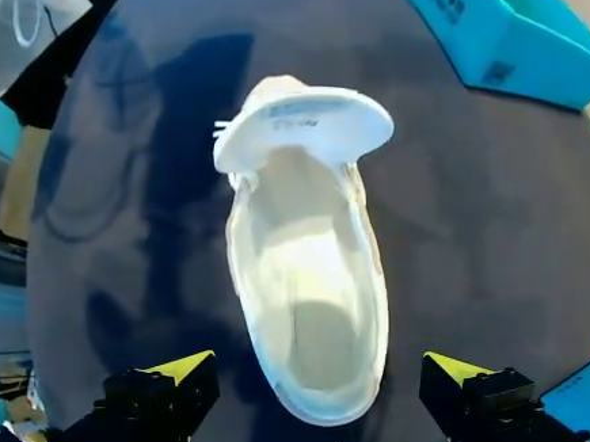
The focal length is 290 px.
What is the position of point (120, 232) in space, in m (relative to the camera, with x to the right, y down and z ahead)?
(-0.194, 0.007, 0.274)

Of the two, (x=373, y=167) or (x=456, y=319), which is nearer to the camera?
(x=456, y=319)

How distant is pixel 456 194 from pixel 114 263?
370 millimetres

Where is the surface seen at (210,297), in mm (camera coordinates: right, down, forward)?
(-78, 68, 248)

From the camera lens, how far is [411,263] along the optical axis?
246mm

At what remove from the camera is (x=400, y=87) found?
1.008ft

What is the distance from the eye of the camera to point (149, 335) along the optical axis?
0.240 metres

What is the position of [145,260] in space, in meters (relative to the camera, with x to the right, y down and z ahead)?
(-0.153, 0.037, 0.262)

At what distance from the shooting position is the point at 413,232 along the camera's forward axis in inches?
10.02

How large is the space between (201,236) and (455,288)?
9.80 inches

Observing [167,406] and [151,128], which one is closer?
[167,406]

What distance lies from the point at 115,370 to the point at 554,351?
1.631 ft

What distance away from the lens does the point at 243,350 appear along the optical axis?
0.762 ft

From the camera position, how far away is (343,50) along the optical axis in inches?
13.00

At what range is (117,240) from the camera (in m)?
0.271

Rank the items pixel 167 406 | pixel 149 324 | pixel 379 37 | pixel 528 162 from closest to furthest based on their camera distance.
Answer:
1. pixel 167 406
2. pixel 149 324
3. pixel 528 162
4. pixel 379 37

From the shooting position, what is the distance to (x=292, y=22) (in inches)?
14.05

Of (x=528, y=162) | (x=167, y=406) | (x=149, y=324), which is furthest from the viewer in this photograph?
(x=528, y=162)

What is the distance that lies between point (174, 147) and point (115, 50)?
0.323 meters

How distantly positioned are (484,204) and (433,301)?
0.125 m

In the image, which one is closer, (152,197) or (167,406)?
(167,406)

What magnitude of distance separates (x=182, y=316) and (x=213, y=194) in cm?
12.2

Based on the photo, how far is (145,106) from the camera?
0.325 metres
